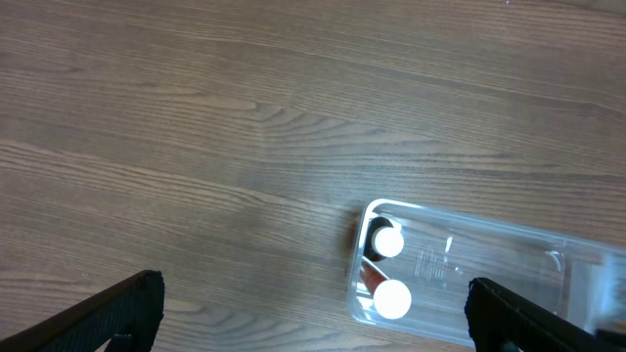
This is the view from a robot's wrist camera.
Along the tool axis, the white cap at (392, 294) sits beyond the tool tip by 140 millimeters.
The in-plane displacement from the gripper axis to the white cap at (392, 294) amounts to 71 millimeters right and 150 millimeters down.
